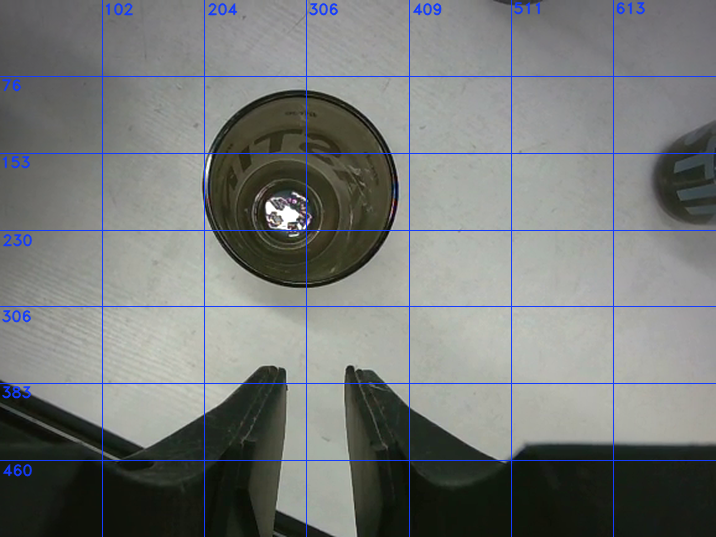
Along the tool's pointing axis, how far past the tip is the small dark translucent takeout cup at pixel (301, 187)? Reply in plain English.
Moving straight along its axis, the tool tip reaches the level of the small dark translucent takeout cup at pixel (301, 187) after 6.7 inches.

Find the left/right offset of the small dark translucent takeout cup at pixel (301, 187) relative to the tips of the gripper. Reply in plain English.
The left-right offset of the small dark translucent takeout cup at pixel (301, 187) with respect to the end effector is 0.3 inches to the left.

